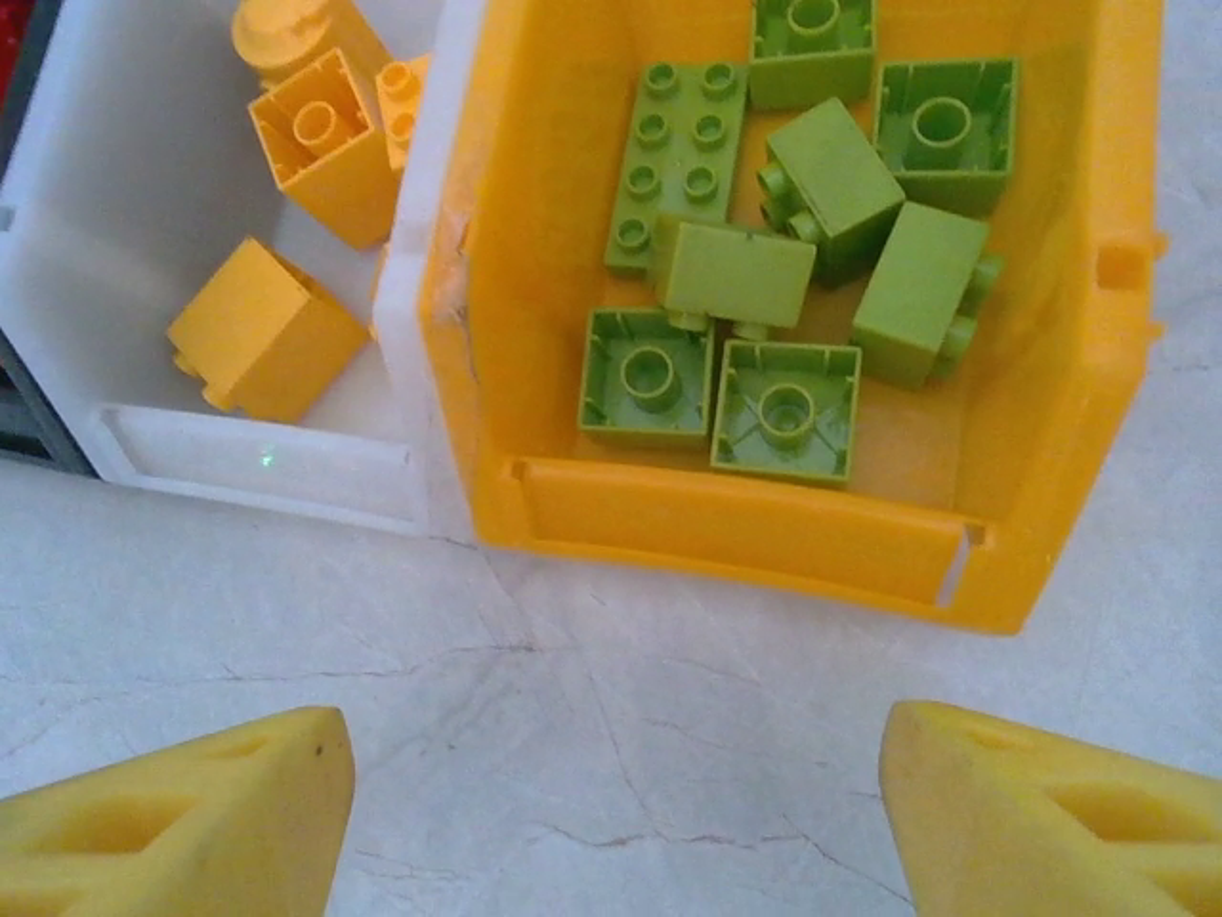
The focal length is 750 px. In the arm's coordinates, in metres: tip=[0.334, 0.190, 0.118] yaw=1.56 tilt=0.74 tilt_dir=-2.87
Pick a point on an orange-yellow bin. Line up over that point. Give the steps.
Orange-yellow bin: at (764, 532)
Where the gripper would land: (711, 695)
Offset right in the picture ≈ 0.017 m
Offset up in the picture ≈ 0.035 m
Picture right, in the arm's axes = (cos(yaw), sin(yaw)) = (cos(1.56), sin(1.56)) = (0.011, 1.000)
Picture up, in the arm's axes = (-sin(yaw), cos(yaw)) = (-1.000, 0.011)
Move = offset right × picture right + offset up × picture up = 0.017 × (0.011, 1.000) + 0.035 × (-1.000, 0.011) = (-0.035, 0.017) m
Target = tip + move = (0.334, 0.190) + (-0.035, 0.017) = (0.299, 0.207) m
Distance to move = √((-0.035)² + 0.017²) = 0.039 m
Lined up before moving (within 0.02 m)? 0.039 ≥ 0.02, so no
